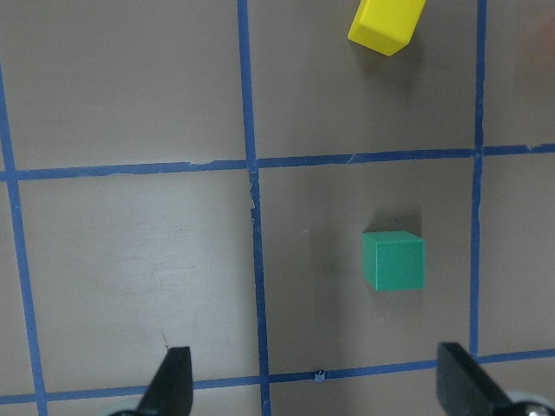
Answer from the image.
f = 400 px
Input: How far do you reckon the green cube located at (395, 259) is from the surface at (397, 336) (meters)?
Output: 0.118 m
Input: Tell me how far it is between the surface at (138, 378) and the surface at (106, 369). Report lengths in meters.
Output: 0.035 m
Input: Compute the depth of the green cube located at (395, 259) in camera coordinates. Report lengths in meters.
Output: 0.387 m
Input: ok so the surface at (402, 268) and the surface at (397, 336), which one is further away from the camera in this shot
Output: the surface at (397, 336)
